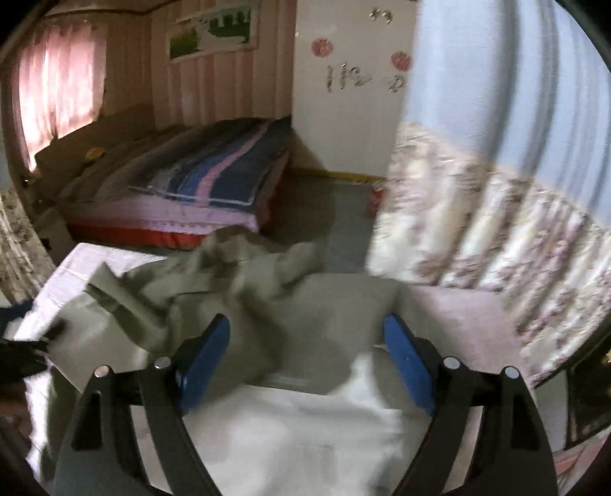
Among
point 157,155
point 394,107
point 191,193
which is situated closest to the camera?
point 191,193

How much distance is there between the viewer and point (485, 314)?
0.32 meters

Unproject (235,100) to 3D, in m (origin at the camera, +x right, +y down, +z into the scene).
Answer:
(-0.888, -1.906, 2.432)

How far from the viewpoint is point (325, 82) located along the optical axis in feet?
5.89

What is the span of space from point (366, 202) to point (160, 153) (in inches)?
73.42

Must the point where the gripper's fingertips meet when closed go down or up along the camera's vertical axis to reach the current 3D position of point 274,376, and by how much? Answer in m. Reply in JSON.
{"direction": "down", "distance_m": 0.103}

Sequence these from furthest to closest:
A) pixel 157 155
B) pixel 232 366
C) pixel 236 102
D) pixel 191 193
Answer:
pixel 236 102
pixel 157 155
pixel 191 193
pixel 232 366

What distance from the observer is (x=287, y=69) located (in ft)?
7.01

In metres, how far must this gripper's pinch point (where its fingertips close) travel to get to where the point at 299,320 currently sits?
0.17

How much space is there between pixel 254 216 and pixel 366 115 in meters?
1.64

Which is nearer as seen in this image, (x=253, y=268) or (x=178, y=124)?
(x=253, y=268)

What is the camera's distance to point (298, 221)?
178.9 centimetres

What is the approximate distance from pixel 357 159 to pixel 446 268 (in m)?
2.16

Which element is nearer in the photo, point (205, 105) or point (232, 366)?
point (232, 366)

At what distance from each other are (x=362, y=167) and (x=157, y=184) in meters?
1.95

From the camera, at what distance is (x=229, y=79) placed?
7.330ft

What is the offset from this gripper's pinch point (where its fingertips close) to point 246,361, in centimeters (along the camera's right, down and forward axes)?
(-6.6, 8.4, 10.2)

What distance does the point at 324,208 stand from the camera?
1954mm

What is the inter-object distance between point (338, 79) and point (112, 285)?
232.0 centimetres

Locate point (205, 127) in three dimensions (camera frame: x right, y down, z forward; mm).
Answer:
(-1148, -1414, 2232)

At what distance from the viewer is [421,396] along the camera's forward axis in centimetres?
6.8

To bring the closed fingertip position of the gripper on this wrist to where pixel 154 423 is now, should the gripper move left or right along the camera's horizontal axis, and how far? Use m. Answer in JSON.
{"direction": "left", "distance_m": 0.044}

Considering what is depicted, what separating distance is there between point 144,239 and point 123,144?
162.6 cm

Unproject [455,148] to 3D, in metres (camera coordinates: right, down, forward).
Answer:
(0.190, -0.130, 0.233)

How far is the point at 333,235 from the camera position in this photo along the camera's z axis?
168.0cm

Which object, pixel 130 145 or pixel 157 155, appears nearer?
pixel 157 155

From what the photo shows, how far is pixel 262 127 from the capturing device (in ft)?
6.93
